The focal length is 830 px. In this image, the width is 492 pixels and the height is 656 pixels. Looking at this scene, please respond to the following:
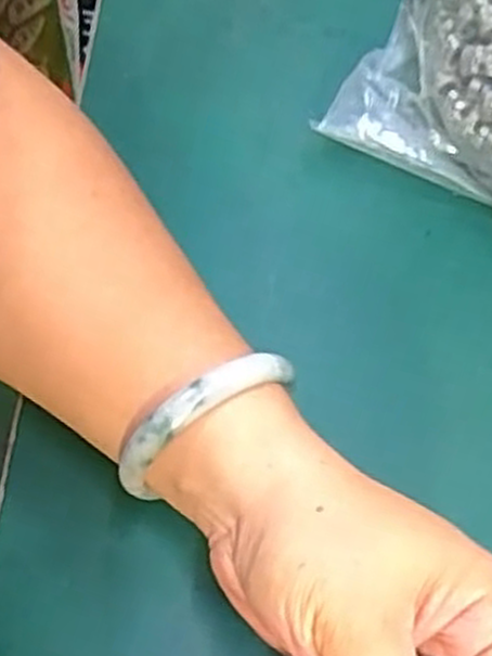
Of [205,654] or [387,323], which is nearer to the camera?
[205,654]

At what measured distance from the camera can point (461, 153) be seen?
0.378 m

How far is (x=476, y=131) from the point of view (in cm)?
36.6

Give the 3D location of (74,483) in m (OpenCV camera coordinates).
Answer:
(-0.064, 0.058, 0.301)

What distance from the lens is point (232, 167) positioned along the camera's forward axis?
0.378 m

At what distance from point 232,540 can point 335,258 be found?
0.154 m

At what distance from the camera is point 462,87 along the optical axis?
0.369 meters

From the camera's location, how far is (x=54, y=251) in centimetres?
27.9

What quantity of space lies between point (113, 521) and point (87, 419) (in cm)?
4.3

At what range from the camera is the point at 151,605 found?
0.286 metres

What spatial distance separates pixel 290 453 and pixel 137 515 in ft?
0.276

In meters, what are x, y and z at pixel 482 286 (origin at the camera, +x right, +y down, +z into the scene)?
(0.096, -0.013, 0.363)

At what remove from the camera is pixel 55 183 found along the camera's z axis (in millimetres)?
290

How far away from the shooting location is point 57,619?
0.922ft

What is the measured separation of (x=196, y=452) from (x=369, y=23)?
0.246 meters

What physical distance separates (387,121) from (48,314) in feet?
0.592

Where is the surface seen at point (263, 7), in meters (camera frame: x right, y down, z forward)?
(0.006, -0.142, 0.426)

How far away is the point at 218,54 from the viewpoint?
1.343 feet

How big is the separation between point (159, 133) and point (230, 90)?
38 mm
